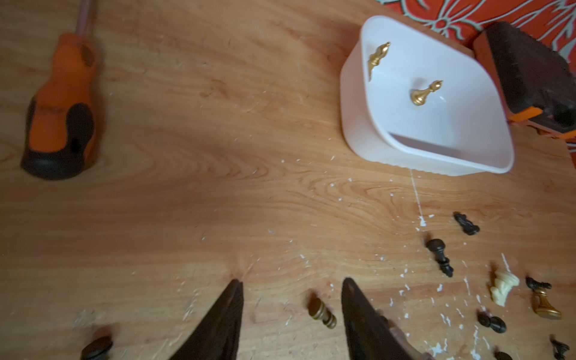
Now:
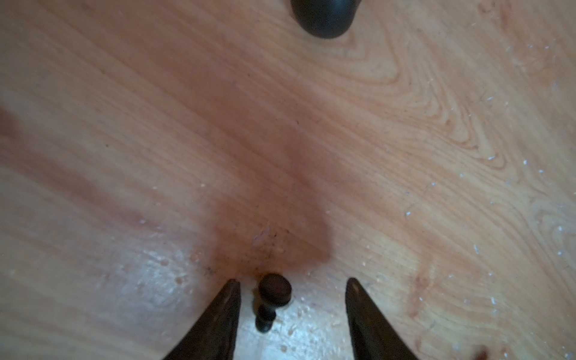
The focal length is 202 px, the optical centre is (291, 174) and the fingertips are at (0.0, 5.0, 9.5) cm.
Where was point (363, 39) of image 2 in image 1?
[117, 155]
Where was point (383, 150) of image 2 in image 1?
[164, 211]
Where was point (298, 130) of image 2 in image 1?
[85, 234]
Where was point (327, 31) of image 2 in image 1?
[65, 176]
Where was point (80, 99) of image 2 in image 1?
out of view
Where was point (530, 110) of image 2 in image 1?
[270, 130]
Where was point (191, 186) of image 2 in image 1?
out of view
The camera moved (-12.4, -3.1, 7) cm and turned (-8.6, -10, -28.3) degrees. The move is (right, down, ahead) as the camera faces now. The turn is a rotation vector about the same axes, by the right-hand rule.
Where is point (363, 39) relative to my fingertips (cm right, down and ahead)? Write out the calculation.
Match in image 1: (117, 155)
Lens distortion: small
Without the rotation = (117, 155) rotated by (8.6, 10, 28.3) degrees = (196, 61)
Disparity in x = 196 - 363 = -167 px
Pixels from centre = 196 - 291 = -95 px
Depth = (focal length · move right - pixels from centre · move ahead) / disparity = (202 · (-12.4) - (-95) · 7) / (-167) = (-2504.8 - (-665)) / (-167) = -1839.8 / (-167) = 11.0 cm
Right of the camera ≈ 3.9 cm
Down from the camera ≈ -6.9 cm
Offset = (right, down, depth) - fingertips = (3.9, -6.9, 11.0) - (0.0, 5.0, 9.5) = (3.9, -11.9, 1.5) cm
Would the fingertips close on that exact spot? no
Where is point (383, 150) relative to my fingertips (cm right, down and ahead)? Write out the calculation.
Match in image 1: (164, 211)
Lens distortion: small
Without the rotation = (164, 211) rotated by (8.6, 10, 28.3) degrees = (212, 129)
Disparity in x = 212 - 383 = -171 px
Pixels from centre = 212 - 291 = -79 px
Depth = (focal length · move right - pixels from centre · move ahead) / disparity = (202 · (-12.4) - (-79) · 7) / (-171) = (-2504.8 - (-553)) / (-171) = -1951.8 / (-171) = 11.4 cm
Right of the camera = (x - centre x) · depth / focal length = (383 - 291) · 11.4 / 202 = 5.2 cm
Down from the camera = (y - centre y) · depth / focal length = (150 - 174) · 11.4 / 202 = -1.4 cm
Offset = (right, down, depth) - fingertips = (5.2, -1.4, 11.4) - (0.0, 5.0, 9.5) = (5.2, -6.4, 1.9) cm
Would the fingertips close on that exact spot? no
